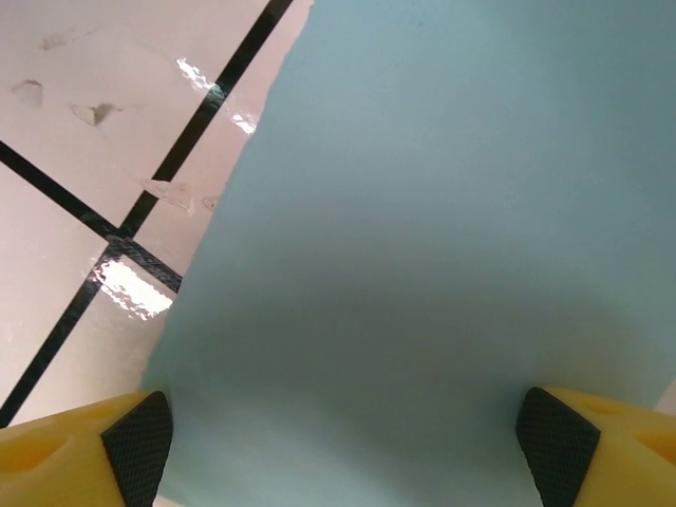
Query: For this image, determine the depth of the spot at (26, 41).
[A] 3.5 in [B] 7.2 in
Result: A
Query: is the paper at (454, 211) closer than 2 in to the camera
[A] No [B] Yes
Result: A
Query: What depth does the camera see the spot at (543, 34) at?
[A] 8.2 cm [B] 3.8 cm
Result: A
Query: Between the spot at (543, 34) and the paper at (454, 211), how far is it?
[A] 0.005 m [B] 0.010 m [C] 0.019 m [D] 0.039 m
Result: D
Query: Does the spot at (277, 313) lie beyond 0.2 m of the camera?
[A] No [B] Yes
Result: A
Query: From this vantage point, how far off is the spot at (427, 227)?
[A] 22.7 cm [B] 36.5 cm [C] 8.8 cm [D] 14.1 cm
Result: C
